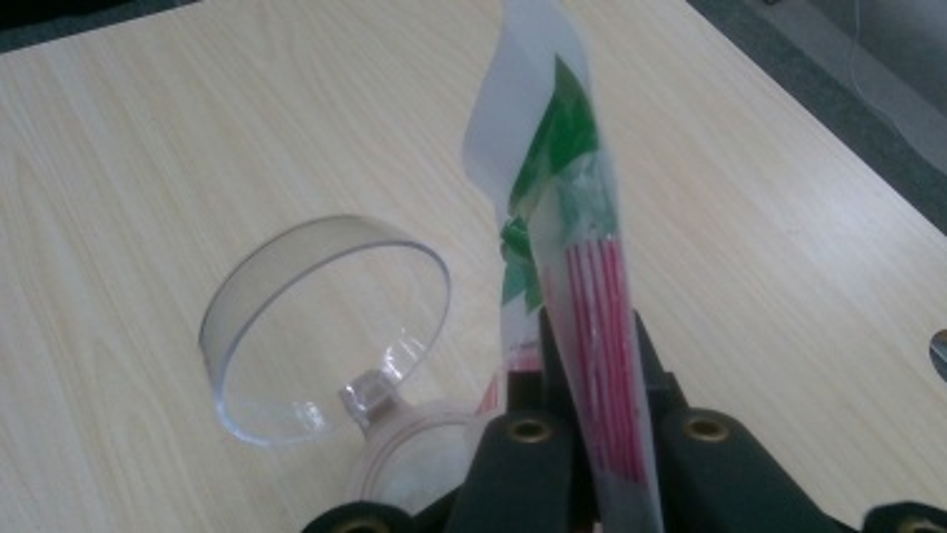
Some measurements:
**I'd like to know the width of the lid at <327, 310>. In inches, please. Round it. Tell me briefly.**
The estimated width of the lid at <327, 310> is 3 inches.

